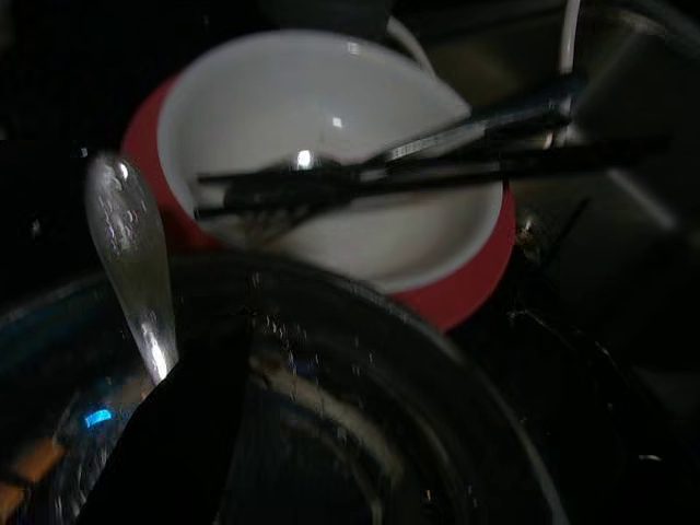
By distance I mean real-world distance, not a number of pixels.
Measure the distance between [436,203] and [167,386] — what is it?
0.574ft

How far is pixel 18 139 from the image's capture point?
0.724ft

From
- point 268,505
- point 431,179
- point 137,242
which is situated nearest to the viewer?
point 137,242

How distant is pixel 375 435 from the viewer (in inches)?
6.16

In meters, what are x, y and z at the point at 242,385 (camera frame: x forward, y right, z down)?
(0.093, -0.024, 0.026)

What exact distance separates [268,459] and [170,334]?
6.7 centimetres

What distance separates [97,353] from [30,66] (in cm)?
20.7

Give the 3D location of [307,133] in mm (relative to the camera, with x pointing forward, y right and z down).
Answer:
(236, -25, -67)

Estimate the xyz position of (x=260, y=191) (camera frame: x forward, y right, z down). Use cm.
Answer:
(17.7, -3.8, -2.7)

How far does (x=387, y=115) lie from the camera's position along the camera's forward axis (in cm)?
24.0

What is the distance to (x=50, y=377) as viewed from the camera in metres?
0.13

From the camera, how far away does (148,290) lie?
0.11m

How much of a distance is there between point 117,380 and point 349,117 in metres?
0.17

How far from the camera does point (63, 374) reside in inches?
5.13

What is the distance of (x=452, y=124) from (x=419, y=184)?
4.6 centimetres

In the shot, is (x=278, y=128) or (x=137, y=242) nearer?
(x=137, y=242)

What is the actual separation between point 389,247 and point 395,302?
8.4cm

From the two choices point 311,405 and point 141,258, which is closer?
point 141,258

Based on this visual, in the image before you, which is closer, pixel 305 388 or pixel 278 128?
pixel 305 388

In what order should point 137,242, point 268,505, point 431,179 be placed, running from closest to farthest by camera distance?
point 137,242, point 268,505, point 431,179

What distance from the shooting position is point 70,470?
13.9 centimetres

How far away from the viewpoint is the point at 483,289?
0.21 m

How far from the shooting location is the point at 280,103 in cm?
23.1
